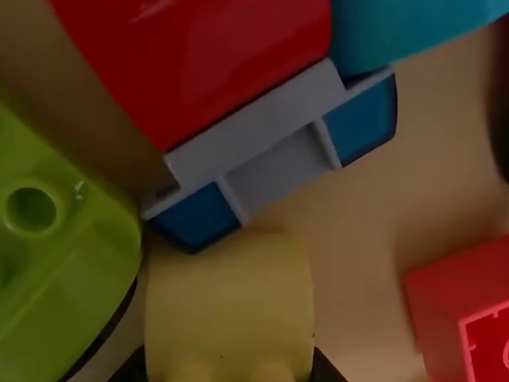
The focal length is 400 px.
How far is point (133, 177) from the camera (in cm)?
8.1
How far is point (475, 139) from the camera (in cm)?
8.7
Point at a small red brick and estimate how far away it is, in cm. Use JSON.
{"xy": [451, 313], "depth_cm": 8.2}
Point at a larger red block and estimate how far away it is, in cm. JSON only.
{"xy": [204, 49], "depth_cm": 5.4}
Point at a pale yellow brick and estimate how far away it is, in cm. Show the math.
Pixel: (229, 306)
Endpoints: (146, 348), (313, 348)
Apparent span = 313 − 146 = 167 px
Real span ≈ 3.0 cm
Depth = focal length × real span / apparent span = 400 × 3.0 / 167 = 7.2 cm
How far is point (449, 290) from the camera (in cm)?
8.7
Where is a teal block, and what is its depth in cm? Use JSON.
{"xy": [431, 13], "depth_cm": 5.4}
